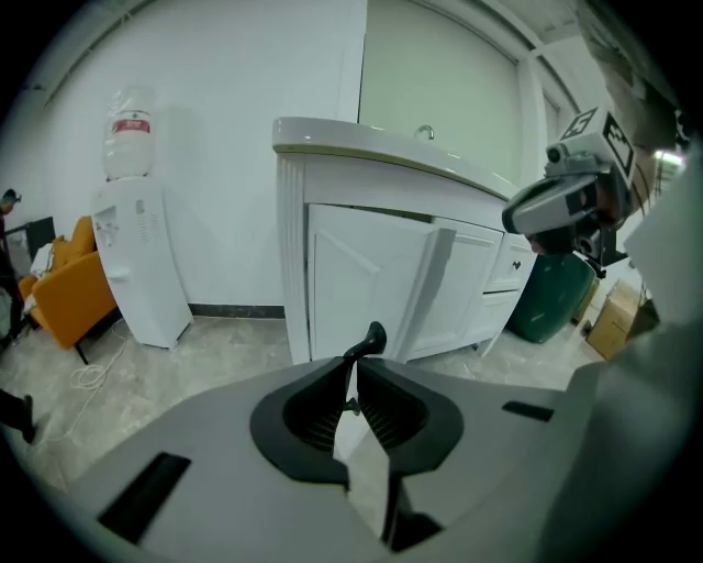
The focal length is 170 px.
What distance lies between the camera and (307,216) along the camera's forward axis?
0.301m

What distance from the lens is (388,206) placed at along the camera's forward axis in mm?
324

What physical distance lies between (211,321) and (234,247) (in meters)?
0.521

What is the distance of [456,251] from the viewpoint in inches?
16.06

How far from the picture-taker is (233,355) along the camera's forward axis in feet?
2.259

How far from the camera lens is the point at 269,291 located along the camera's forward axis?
0.872 metres

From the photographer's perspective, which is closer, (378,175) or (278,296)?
(378,175)

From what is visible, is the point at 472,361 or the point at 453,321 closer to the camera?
the point at 453,321

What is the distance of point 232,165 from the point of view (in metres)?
0.567

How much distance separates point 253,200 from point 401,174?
26.91 inches

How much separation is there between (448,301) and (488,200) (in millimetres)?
326

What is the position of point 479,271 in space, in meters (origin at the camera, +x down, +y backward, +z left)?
(-0.030, -0.459, -0.410)

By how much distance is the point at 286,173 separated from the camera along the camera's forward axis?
0.257 m

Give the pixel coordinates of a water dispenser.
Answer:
(136, 254)

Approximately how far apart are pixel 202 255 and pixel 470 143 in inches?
71.43

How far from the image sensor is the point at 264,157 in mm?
586

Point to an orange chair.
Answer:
[71,279]

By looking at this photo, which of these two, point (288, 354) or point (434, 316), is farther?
point (288, 354)

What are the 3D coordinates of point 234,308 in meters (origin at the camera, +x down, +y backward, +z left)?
(0.171, -0.875, 0.713)
